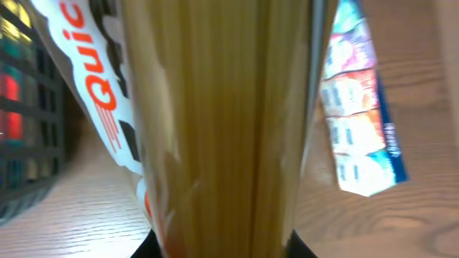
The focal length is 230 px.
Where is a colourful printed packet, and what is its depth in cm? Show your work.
Location: (367, 153)
Edges: (333, 26), (376, 193)
Size in pixels = √((376 - 333)² + (193 - 26)²) = 172 px
Physical size ≈ 22.3 cm
Depth = focal length × physical size / size in pixels = 230 × 22.3 / 172 = 29.8 cm
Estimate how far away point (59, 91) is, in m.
0.274
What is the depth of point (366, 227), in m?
0.351
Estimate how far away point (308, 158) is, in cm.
34.3
